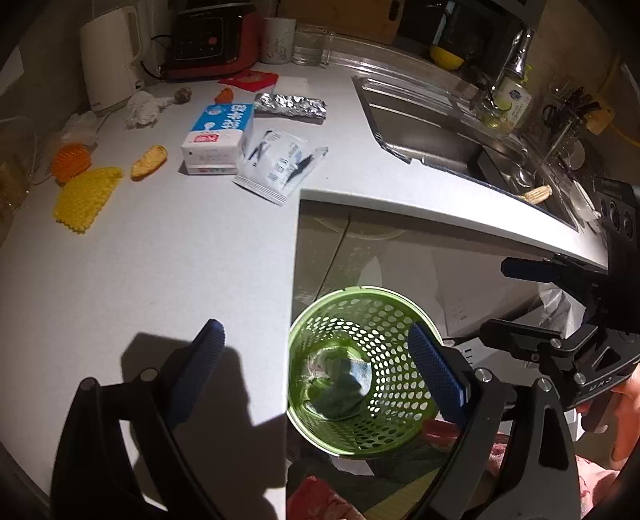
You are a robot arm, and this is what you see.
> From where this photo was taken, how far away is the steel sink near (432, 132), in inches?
Around 24.6 inches.
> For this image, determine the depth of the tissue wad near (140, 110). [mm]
The tissue wad near (140, 110) sits about 275 millimetres away.
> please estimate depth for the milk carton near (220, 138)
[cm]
It's 21.8 centimetres away.
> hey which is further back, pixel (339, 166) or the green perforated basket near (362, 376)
The green perforated basket near (362, 376) is deeper.
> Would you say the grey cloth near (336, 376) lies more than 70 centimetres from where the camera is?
Nope.
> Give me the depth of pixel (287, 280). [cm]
Looks like 19.9 centimetres.
